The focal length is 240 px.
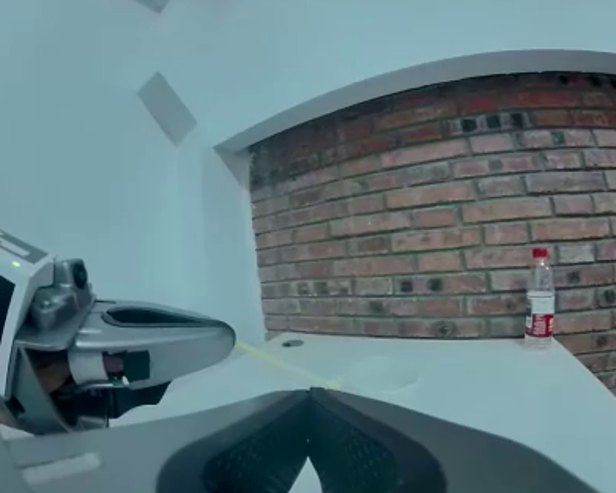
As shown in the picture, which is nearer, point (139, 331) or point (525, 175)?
point (139, 331)

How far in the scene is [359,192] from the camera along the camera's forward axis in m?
0.674

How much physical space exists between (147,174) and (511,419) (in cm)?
104.5

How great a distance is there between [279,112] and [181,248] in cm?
51.5

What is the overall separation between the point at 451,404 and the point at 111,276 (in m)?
0.848

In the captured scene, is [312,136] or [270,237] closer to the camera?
[312,136]

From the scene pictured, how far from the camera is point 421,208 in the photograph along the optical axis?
589 millimetres

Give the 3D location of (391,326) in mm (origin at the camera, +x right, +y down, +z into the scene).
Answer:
(234, 220, 615)

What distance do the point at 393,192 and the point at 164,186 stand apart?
0.715 metres

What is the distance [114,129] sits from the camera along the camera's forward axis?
23.99 inches

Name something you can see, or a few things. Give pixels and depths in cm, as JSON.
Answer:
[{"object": "cup", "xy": [383, 372], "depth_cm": 30.9}]

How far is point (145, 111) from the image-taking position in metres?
0.696

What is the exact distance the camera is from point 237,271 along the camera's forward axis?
78.9cm

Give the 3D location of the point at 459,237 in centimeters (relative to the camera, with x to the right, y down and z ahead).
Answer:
(37.8, -3.2, 53.9)

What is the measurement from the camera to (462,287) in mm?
529

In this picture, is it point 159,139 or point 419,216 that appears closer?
point 419,216

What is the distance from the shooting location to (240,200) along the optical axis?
0.840 metres

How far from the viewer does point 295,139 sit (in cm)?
78.3
